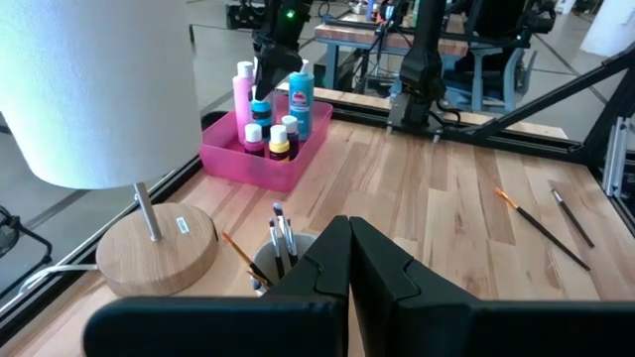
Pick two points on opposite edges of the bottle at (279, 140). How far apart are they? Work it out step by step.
Actual size ≈ 5.9 cm
Endpoints: (279, 125), (279, 161)
Apparent size = 161 - 125 = 36 px
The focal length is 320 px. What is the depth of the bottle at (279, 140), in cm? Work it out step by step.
Distance = focal length * actual size / apparent size = 320 * 5.9 / 36 = 52.4 cm
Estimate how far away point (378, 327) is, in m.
0.070
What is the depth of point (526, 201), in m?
0.561
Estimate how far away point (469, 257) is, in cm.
45.3
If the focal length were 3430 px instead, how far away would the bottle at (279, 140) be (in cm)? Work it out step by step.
Distance = focal length * actual size / apparent size = 3430 * 5.9 / 36 = 562.1 cm
